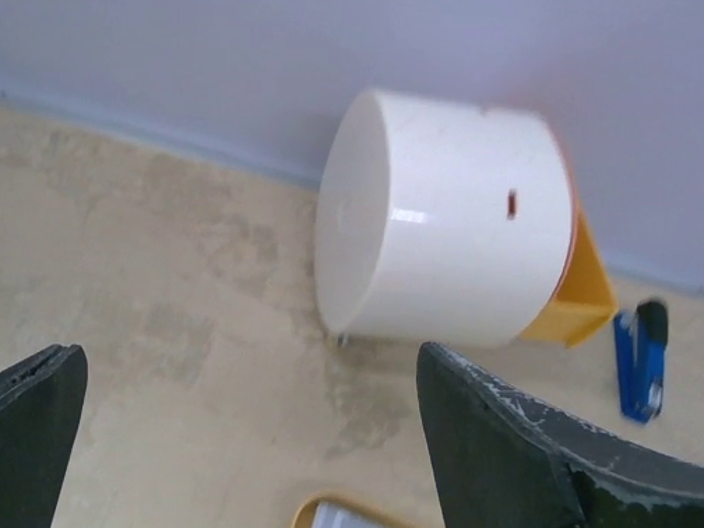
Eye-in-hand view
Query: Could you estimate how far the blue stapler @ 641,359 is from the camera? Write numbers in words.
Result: seven hundred six millimetres
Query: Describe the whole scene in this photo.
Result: A large white cylindrical object lies on its side on a beige, stained-looking surface near a pale bluish wall, with a yellow-orange piece behind its right end. A small blue and black object sits to the right, and part of a yellow-rimmed item shows at the bottom edge. Two dark, worn gripper fingers reach into view from the lower part of the image.
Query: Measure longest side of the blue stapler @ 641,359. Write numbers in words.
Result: one hundred forty-seven millimetres
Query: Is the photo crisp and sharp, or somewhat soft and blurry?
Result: Somewhat soft and blurry
